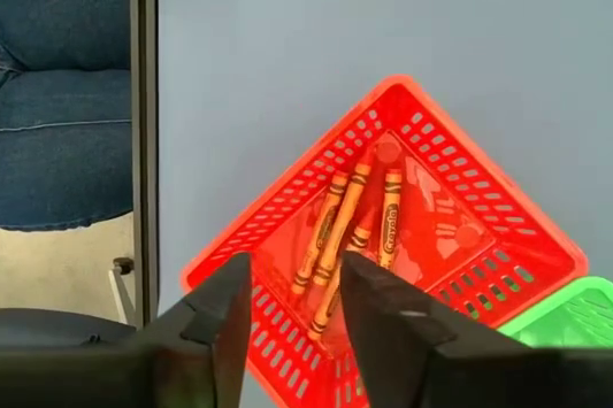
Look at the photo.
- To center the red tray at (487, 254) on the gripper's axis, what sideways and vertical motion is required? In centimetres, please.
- 11.1 cm right and 4.1 cm down.
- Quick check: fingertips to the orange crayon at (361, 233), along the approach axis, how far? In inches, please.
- 4.1 in.
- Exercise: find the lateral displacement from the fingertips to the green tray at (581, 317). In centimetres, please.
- 14.6 cm right.
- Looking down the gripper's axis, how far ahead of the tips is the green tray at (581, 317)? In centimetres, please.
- 5.6 cm.
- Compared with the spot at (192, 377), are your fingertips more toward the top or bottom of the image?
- Top.
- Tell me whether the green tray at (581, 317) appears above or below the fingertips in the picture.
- Below.
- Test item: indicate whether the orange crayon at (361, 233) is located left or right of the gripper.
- Right.
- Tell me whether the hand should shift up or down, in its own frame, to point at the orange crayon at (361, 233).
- Down.
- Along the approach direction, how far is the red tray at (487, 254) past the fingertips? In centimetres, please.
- 8.5 cm.
